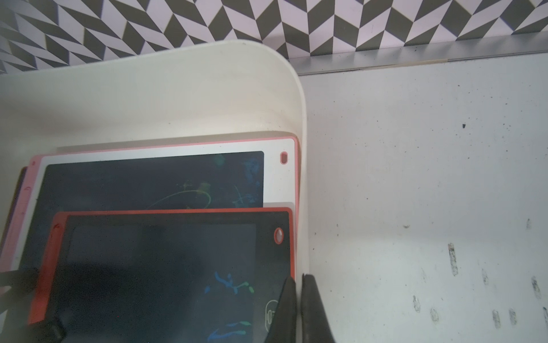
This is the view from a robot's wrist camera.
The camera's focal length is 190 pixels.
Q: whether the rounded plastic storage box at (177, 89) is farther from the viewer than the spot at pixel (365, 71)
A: no
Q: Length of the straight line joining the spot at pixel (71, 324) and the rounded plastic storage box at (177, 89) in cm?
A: 18
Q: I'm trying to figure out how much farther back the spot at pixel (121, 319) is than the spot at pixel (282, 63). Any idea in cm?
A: 4
